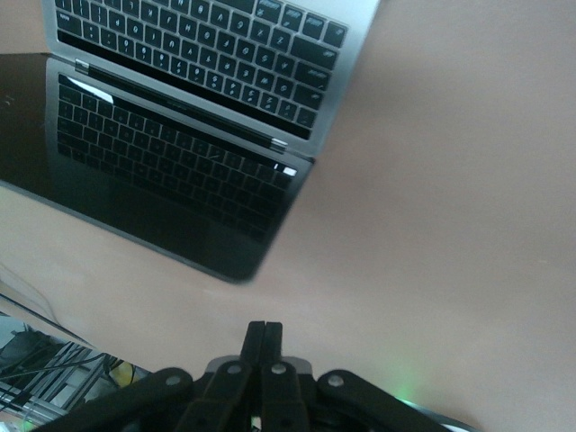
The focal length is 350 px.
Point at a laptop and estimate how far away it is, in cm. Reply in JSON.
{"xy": [191, 108], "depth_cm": 34.8}
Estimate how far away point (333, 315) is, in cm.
47.0
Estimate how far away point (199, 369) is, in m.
0.633
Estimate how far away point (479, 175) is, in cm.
32.4
